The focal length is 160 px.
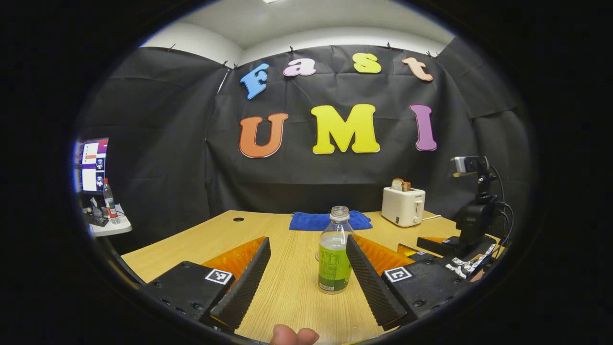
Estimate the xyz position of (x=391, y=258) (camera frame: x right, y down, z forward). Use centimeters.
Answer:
(6.6, 7.3, 8.6)

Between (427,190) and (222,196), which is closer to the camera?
(427,190)

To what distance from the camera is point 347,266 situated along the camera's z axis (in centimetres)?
18.6

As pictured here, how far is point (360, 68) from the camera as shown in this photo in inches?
26.21

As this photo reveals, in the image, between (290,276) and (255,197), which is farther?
(255,197)

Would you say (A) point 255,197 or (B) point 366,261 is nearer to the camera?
(B) point 366,261

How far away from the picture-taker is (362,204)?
2.291 ft

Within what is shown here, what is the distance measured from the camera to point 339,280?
0.610 feet

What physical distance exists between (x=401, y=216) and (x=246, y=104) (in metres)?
1.040

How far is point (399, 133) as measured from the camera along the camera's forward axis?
0.642 m

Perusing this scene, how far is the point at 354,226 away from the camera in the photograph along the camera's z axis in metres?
0.534

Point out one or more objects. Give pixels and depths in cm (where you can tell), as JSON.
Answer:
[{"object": "stand", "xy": [471, 165]}, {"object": "desk", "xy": [201, 242], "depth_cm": 35.5}, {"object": "water bottle", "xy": [334, 254]}]

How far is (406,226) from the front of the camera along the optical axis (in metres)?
0.460

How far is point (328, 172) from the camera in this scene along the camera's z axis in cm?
69.9

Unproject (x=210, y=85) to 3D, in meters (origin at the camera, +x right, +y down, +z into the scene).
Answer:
(-0.691, -0.735, 0.740)

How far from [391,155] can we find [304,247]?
60.6 cm

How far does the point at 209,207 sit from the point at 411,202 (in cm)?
99.5

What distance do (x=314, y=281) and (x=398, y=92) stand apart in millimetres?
1037
